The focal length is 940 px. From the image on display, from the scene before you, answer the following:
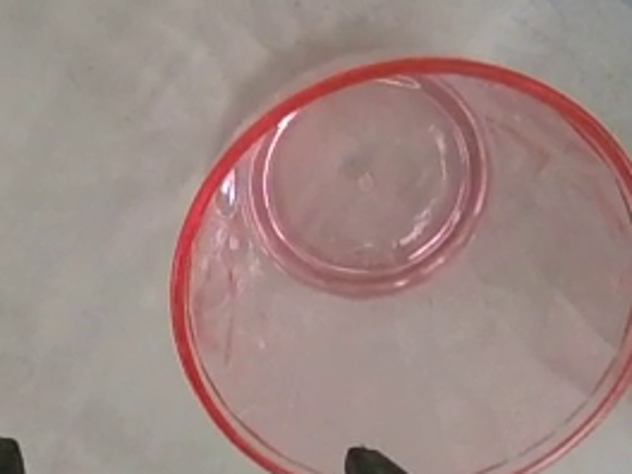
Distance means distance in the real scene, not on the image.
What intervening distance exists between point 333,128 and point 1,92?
0.087 m

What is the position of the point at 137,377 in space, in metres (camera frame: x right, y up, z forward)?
(-0.052, -0.041, 0.268)

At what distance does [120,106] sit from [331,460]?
12.0 cm

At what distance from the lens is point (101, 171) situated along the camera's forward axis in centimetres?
24.9

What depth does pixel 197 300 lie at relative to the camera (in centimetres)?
26.1

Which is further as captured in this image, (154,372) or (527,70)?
(154,372)

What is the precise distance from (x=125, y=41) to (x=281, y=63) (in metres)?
0.040

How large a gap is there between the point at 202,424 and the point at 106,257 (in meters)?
0.059

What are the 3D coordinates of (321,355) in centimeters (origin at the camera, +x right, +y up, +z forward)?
(0.1, -3.4, 26.8)

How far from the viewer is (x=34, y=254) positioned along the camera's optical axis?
0.837 feet

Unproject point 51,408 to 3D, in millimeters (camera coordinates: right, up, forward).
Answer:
(-79, -51, 270)

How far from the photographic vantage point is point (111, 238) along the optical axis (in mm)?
255

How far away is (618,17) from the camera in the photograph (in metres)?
0.244

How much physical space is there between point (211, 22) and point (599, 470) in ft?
0.557

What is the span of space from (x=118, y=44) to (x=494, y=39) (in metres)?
0.093

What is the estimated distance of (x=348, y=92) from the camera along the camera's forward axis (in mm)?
246

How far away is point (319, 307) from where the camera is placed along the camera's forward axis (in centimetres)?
26.4

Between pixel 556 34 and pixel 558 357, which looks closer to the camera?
pixel 556 34

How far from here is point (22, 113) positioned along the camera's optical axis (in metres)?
0.243

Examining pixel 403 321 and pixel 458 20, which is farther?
pixel 403 321

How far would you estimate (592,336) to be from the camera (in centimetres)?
27.0
